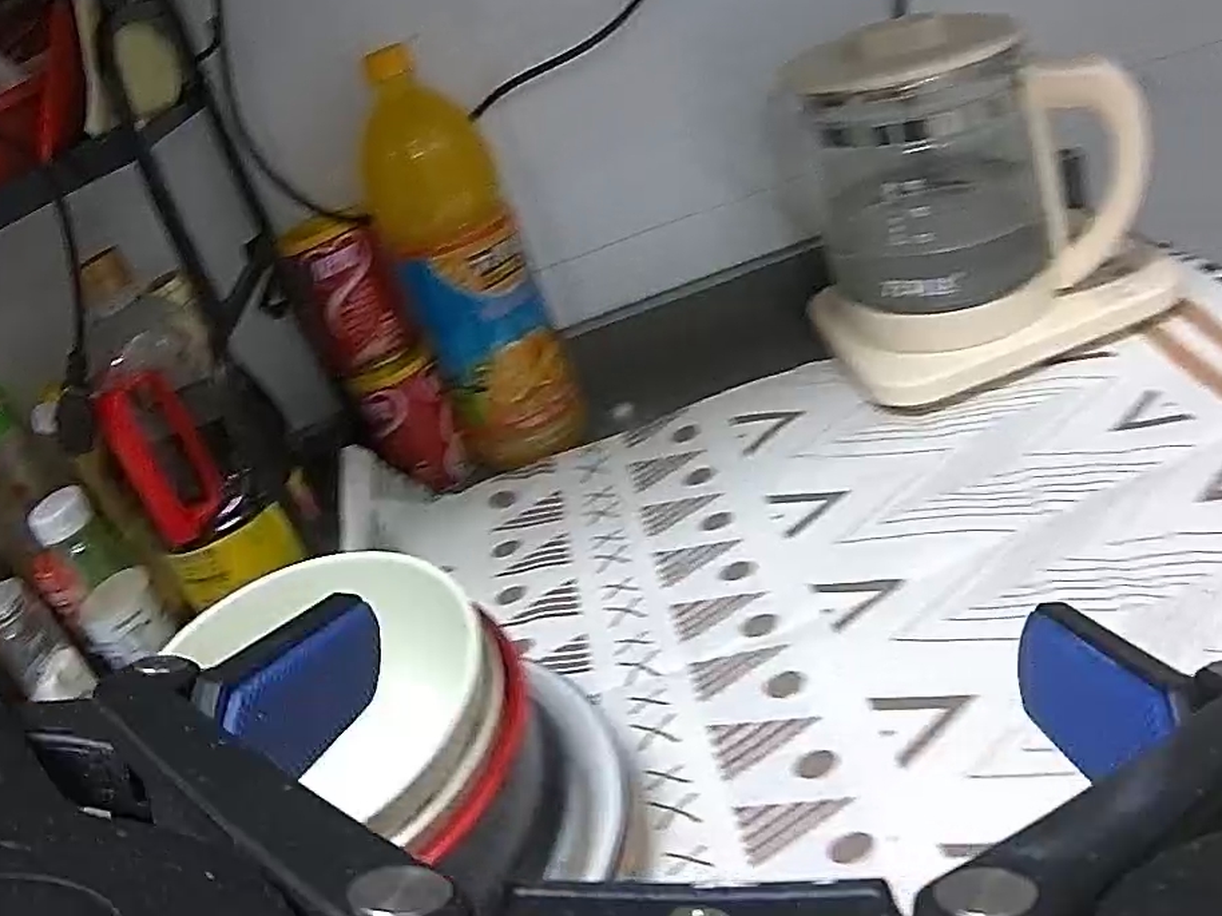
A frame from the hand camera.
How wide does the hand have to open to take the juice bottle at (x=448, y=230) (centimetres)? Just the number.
8.0

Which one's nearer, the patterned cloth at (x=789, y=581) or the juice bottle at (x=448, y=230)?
patterned cloth

